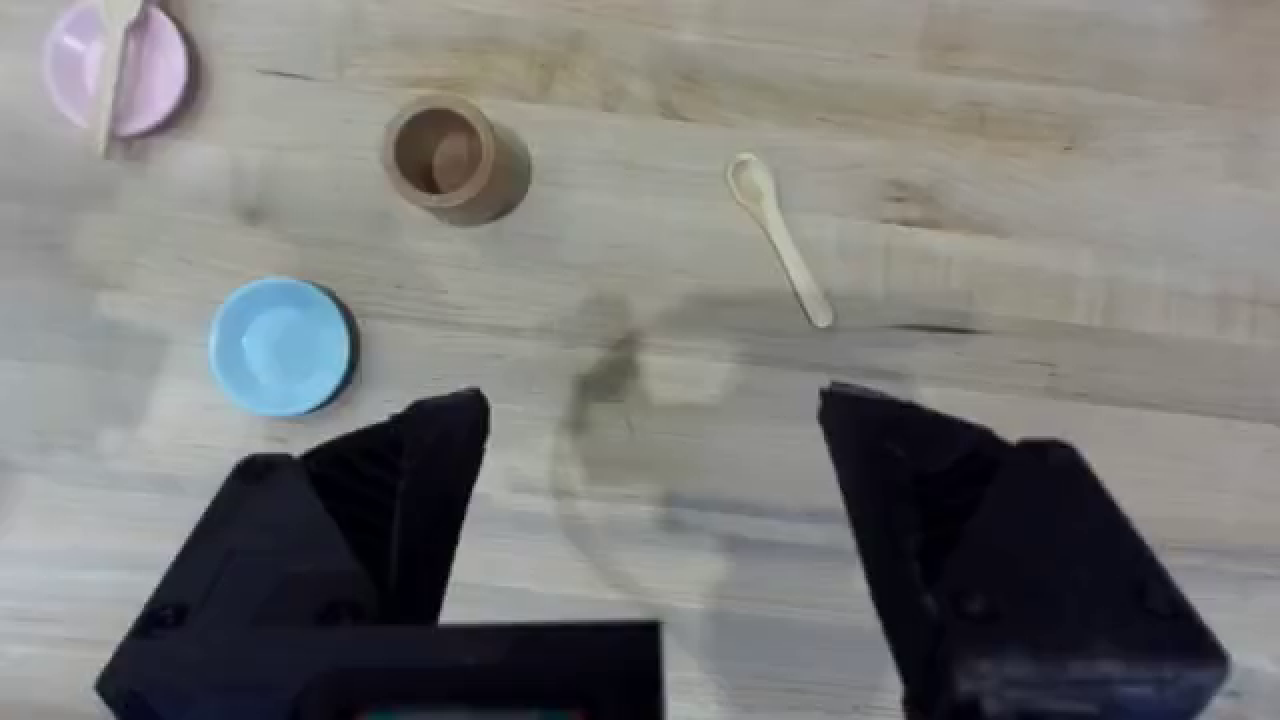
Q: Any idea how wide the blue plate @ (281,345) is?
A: I'd estimate 8.3 cm.
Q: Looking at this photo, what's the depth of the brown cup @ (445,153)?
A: About 40.9 cm from the camera.
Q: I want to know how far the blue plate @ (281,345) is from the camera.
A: The depth is 41.8 cm.
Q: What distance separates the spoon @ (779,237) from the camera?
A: Close to 42.4 cm.
